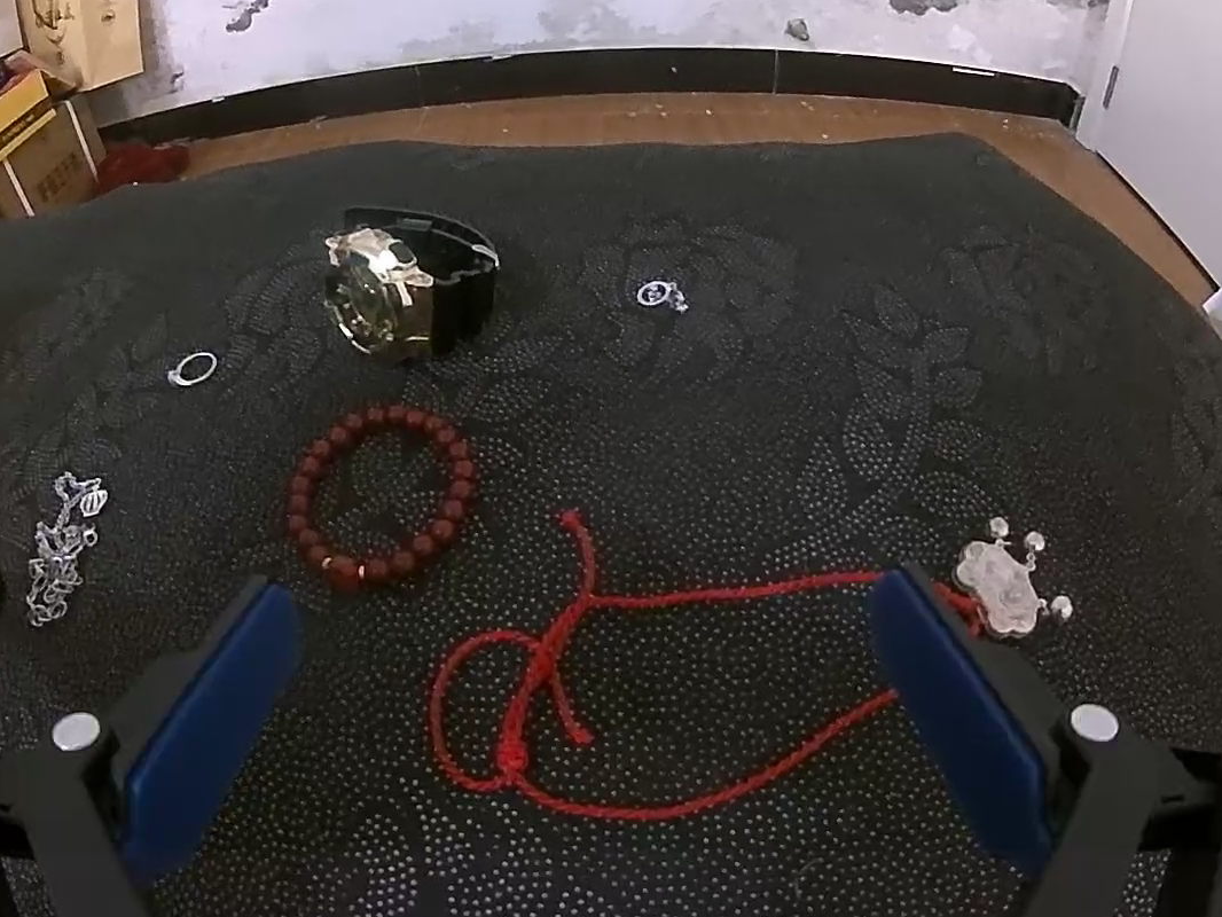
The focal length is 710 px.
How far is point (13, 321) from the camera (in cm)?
30.0
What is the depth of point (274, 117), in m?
1.47
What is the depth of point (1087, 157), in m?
1.29
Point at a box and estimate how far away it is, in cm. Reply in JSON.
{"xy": [47, 172], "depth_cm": 112.0}
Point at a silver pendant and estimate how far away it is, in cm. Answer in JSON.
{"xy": [989, 571], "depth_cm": 17.5}
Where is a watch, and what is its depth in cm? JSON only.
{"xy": [410, 281], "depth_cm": 23.1}
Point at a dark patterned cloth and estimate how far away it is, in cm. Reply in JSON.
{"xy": [907, 349], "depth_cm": 25.0}
